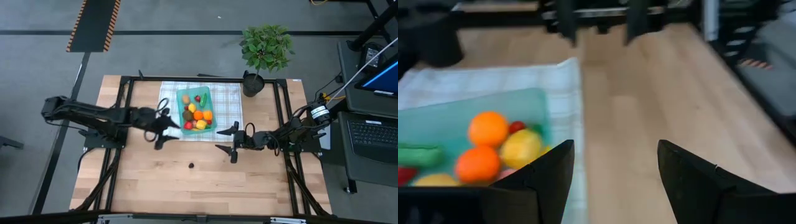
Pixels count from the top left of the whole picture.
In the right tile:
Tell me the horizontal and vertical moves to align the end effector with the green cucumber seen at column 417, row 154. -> Left 0.25 metres, down 0.09 metres
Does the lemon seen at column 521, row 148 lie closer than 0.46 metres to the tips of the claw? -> Yes
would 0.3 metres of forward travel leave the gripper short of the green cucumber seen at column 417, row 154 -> No
